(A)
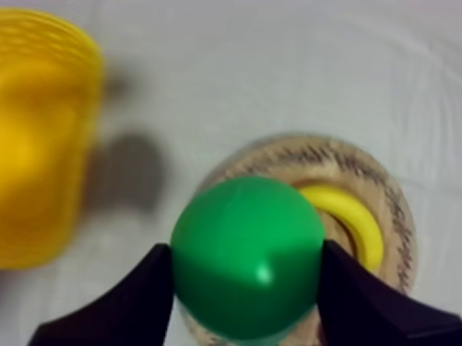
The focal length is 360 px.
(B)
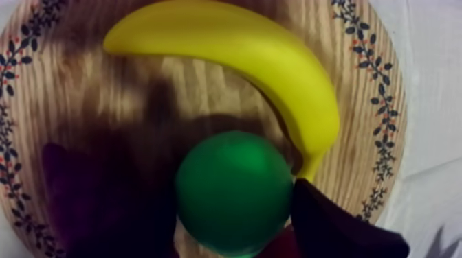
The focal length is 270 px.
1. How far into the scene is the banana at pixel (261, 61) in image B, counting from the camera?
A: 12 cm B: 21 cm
A
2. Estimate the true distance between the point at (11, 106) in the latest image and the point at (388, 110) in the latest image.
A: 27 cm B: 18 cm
A
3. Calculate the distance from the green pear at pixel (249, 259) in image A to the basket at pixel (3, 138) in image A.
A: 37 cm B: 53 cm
A
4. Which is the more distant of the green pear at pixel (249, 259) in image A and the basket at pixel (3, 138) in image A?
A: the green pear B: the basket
B
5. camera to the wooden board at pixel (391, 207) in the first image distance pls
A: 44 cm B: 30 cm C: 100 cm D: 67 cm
A
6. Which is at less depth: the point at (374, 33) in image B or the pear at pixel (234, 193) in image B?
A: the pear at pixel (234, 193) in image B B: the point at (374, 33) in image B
A
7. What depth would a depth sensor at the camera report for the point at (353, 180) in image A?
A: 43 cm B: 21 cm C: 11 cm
A
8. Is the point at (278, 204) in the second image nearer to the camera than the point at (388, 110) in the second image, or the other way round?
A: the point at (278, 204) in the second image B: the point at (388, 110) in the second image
A
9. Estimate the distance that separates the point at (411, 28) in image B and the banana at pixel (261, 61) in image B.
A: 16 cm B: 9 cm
A
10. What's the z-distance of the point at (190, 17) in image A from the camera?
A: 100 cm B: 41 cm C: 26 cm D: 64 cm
B
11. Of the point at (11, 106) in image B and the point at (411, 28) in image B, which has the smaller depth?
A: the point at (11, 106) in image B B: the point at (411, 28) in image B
A
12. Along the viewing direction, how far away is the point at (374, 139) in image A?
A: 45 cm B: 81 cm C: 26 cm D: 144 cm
A
